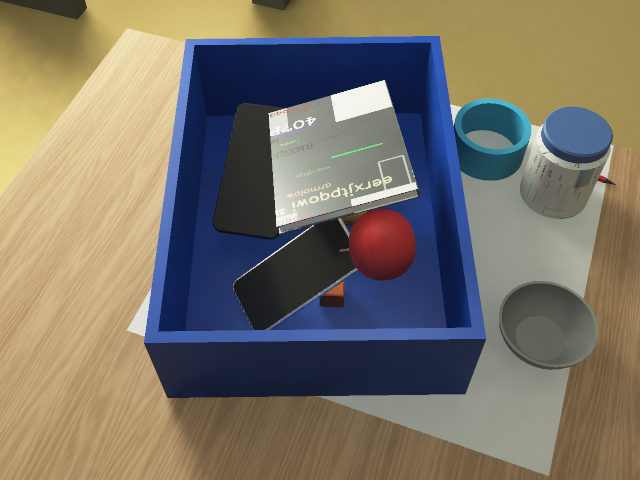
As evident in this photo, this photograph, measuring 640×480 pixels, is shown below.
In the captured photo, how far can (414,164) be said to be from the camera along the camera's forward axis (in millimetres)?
926

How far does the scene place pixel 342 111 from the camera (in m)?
0.824

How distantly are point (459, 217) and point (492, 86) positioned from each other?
1707mm

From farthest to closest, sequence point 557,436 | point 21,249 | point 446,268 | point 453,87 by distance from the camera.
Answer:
point 453,87, point 21,249, point 446,268, point 557,436

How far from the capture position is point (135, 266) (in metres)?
0.846

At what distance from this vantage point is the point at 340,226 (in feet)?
2.527

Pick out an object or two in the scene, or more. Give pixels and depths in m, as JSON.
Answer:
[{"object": "phone", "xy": [248, 177], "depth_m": 0.850}]

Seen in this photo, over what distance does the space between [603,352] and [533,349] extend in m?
0.074

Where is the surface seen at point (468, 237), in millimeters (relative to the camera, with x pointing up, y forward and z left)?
(2, 720, -142)

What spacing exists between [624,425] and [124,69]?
764 millimetres

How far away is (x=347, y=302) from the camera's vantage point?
32.05 inches

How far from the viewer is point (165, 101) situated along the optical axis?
3.268 feet

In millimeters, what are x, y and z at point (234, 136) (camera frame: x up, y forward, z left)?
(119, 865, 99)

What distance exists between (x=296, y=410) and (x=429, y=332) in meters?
0.172

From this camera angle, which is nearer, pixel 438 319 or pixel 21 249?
pixel 438 319

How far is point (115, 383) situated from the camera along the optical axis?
2.510 ft

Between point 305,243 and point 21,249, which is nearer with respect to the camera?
point 305,243

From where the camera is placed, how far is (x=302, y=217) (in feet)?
2.335
